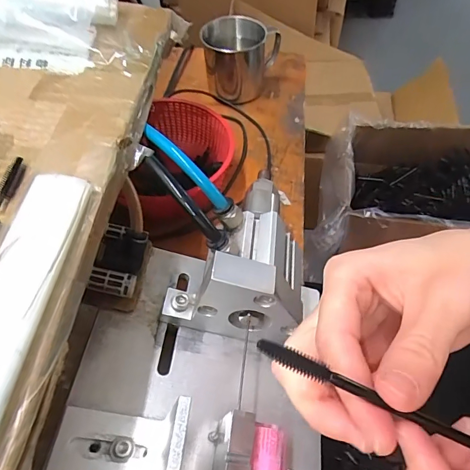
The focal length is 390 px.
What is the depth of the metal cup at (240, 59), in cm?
46.3
